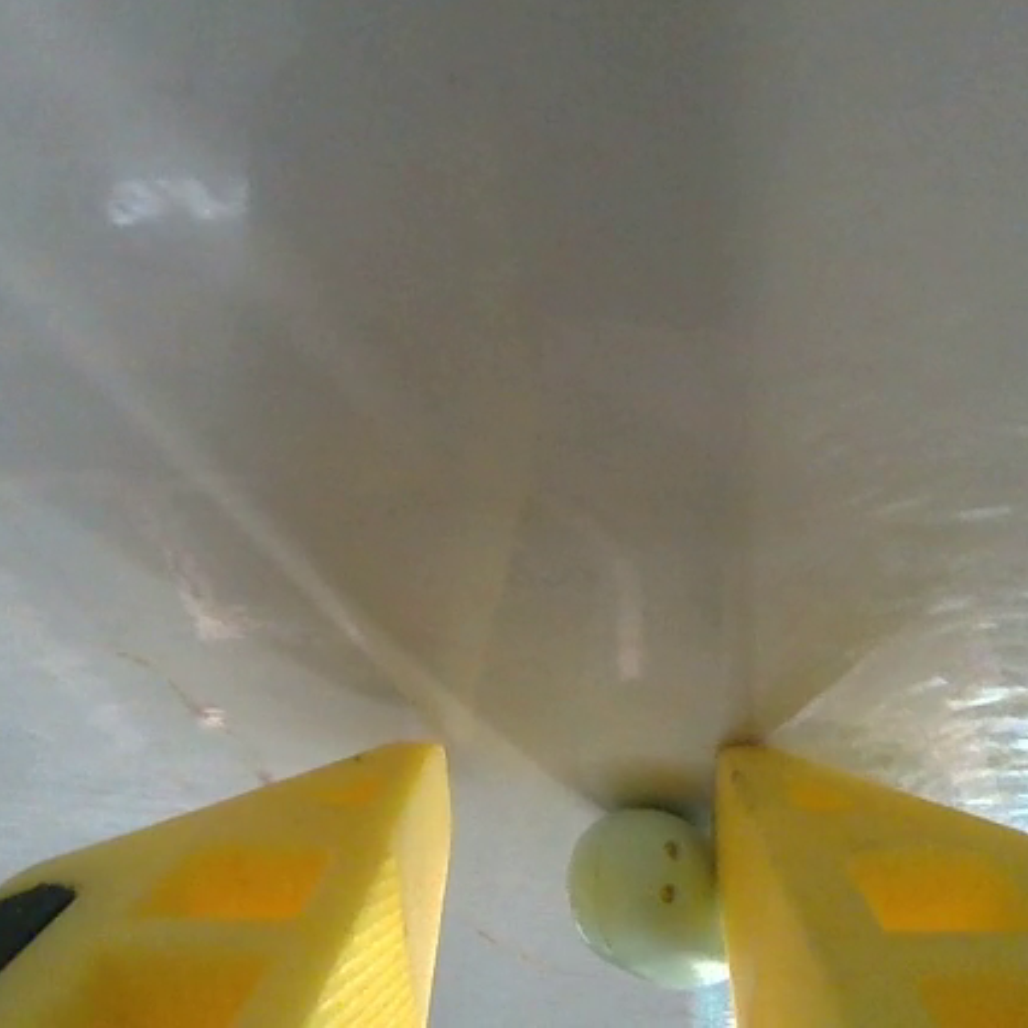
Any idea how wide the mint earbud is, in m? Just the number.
0.014

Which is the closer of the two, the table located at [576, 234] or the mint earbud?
table

